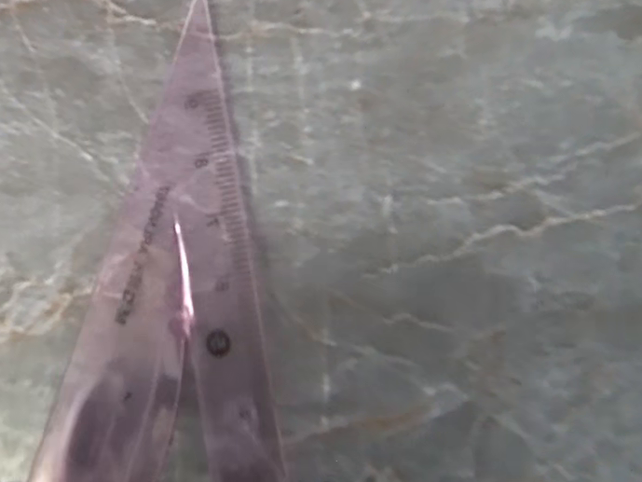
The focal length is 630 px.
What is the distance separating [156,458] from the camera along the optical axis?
11.1 cm

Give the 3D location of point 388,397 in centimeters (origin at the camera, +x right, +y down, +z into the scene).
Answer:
(1.0, 2.4, 11.7)

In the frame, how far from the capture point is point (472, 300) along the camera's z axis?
0.389 feet

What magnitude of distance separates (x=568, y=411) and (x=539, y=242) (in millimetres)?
26

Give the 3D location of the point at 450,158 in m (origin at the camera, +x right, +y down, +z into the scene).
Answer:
(0.021, -0.014, 0.118)

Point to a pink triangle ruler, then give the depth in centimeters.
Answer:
(208, 207), 11.1 centimeters

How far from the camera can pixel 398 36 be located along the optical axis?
11.6 cm

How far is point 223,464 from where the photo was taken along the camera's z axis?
0.11 metres

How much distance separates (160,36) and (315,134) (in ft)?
0.11

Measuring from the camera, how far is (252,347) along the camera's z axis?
4.44 inches

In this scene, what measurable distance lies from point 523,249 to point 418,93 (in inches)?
1.18

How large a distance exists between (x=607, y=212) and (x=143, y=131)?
0.08 meters

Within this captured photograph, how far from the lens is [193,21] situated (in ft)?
0.36

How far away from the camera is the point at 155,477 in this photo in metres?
0.11

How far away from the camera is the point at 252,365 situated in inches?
4.45
